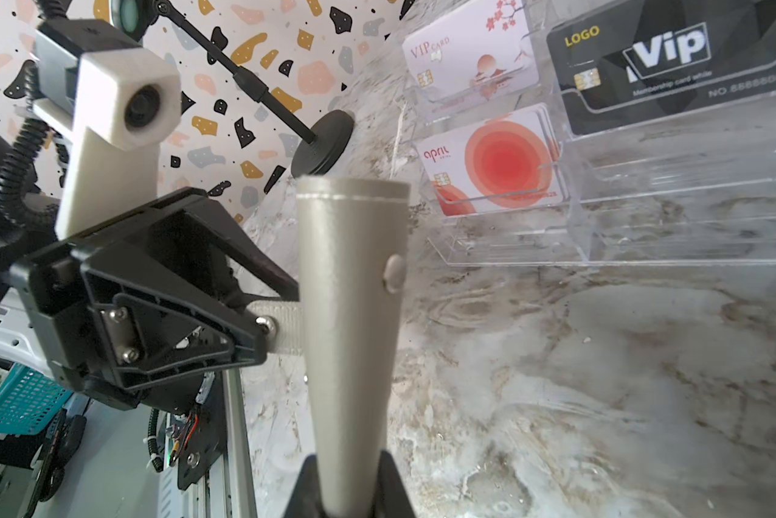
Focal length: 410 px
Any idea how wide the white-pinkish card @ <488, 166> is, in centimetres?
5.5 centimeters
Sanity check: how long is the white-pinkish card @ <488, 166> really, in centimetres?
8.4 centimeters
